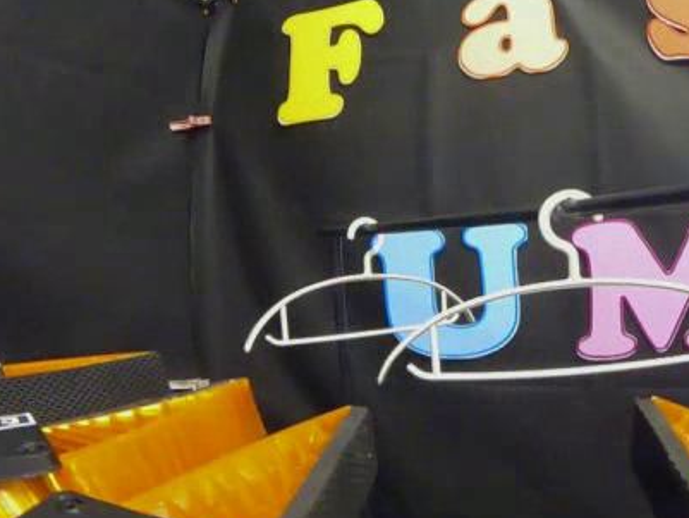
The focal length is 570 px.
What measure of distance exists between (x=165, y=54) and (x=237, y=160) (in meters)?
0.340

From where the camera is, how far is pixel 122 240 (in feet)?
3.383

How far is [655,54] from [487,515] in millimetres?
953

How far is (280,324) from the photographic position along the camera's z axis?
1.065 m

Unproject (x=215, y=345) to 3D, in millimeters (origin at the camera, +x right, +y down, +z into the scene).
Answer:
(-281, 213, 1145)

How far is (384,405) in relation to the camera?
927 millimetres

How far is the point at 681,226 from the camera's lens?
0.733 m

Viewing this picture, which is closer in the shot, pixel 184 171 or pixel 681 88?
pixel 681 88

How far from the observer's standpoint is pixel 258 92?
1129 millimetres

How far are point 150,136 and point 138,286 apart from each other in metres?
0.353

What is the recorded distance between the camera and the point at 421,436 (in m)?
0.891

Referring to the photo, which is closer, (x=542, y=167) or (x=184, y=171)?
(x=542, y=167)

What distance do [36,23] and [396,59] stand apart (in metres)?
0.731

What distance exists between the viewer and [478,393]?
33.25 inches

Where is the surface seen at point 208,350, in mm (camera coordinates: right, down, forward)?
(-299, 228, 1150)

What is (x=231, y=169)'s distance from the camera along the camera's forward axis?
1.156 metres

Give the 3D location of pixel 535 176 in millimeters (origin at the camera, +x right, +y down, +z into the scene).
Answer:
(317, -153, 861)

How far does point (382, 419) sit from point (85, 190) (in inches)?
27.96

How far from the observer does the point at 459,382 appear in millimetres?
860

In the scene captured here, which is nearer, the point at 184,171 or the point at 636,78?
the point at 636,78

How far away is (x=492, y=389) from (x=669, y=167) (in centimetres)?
50.0
